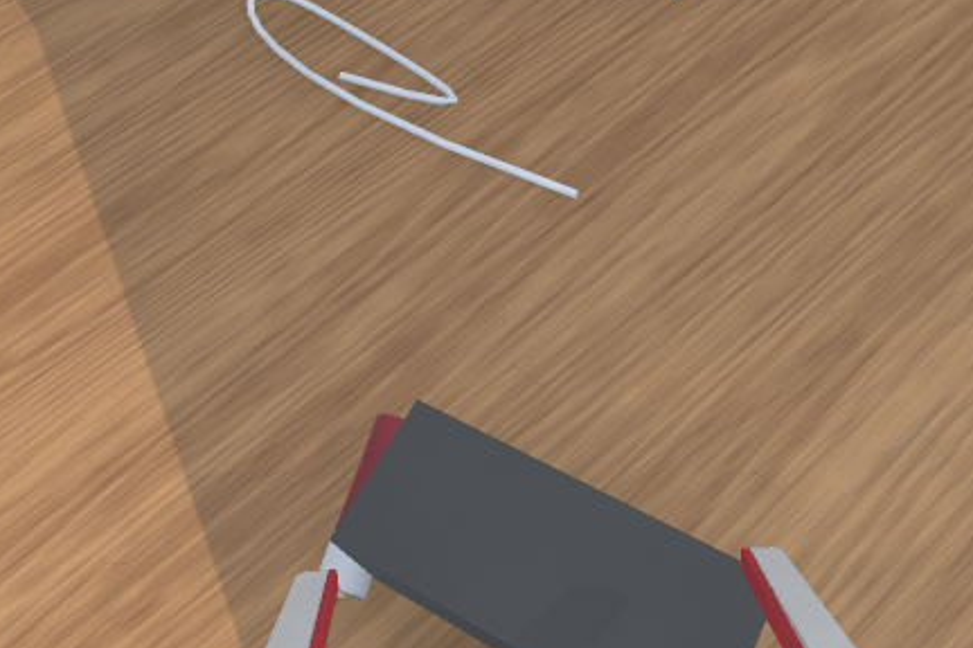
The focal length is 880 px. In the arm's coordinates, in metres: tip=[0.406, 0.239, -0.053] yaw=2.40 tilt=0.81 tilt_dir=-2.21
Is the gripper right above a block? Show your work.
Block: pixel (559, 579)
Going straight down, the gripper lands at: (548, 590)
Gap right in the picture ≈ 0.002 m
Gap up in the picture ≈ 0.002 m
Picture right, in the arm's axes = (cos(yaw), sin(yaw)) = (cos(2.40), sin(2.40)) = (-0.737, 0.675)
Picture up, in the arm's axes = (-sin(yaw), cos(yaw)) = (-0.675, -0.737)
Move = gap right * picture right + gap up * picture up = 0.002 * (-0.737, 0.675) + 0.002 * (-0.675, -0.737) = (-0.003, 0.000) m
New position = tip + move = (0.406, 0.239) + (-0.003, 0.000) = (0.403, 0.239) m
Distance to move = sqrt((-0.003)^2 + 0.000^2) = 0.003 m
Lined up (within 0.02 m)? 0.003 < 0.02, so yes
